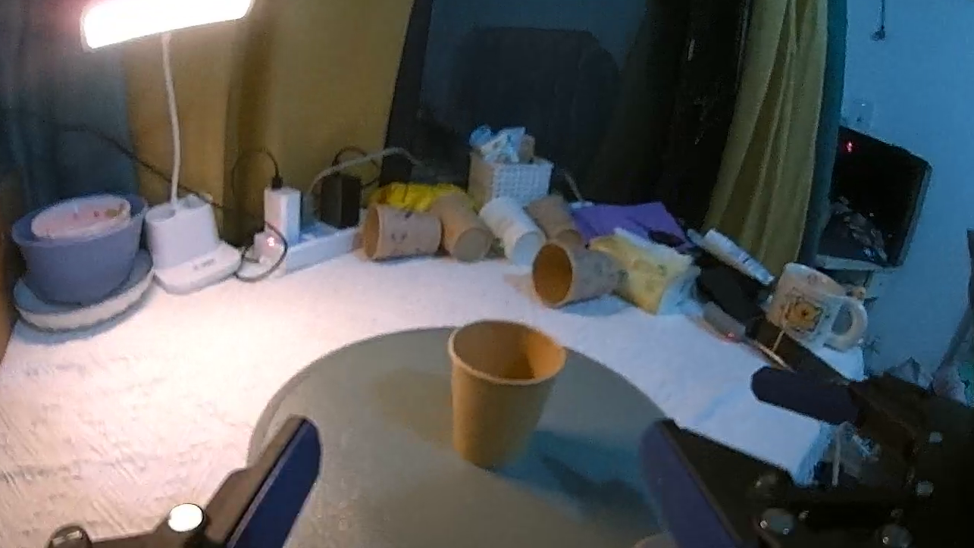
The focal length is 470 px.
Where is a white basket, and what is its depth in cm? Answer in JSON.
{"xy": [527, 180], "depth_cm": 65.0}
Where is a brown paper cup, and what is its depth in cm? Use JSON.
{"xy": [502, 364], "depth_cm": 31.1}
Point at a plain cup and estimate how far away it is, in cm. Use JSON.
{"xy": [565, 273], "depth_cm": 51.3}
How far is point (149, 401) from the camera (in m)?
0.281
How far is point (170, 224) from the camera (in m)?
0.427
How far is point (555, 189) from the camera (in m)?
0.732
